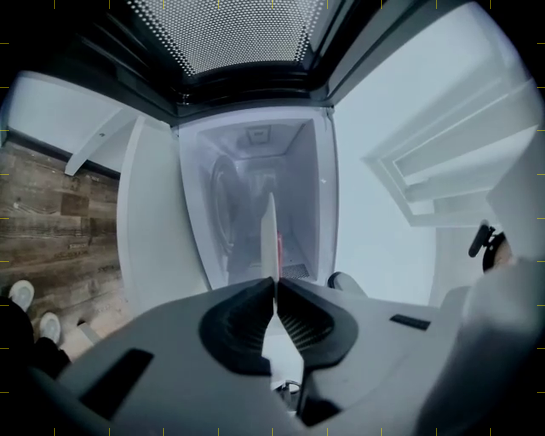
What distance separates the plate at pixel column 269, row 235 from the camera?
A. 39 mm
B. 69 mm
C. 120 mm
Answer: C.
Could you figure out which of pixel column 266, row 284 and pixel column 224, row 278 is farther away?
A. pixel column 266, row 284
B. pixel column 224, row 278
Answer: B.
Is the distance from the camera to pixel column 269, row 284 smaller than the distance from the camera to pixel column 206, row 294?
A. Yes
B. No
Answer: B.
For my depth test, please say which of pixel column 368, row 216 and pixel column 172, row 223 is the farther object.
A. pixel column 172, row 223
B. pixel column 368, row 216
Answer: B.
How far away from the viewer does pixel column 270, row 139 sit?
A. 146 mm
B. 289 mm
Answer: B.
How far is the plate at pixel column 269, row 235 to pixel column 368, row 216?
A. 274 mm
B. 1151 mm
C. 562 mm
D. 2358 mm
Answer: C.
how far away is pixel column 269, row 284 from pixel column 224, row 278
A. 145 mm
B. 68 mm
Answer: A.
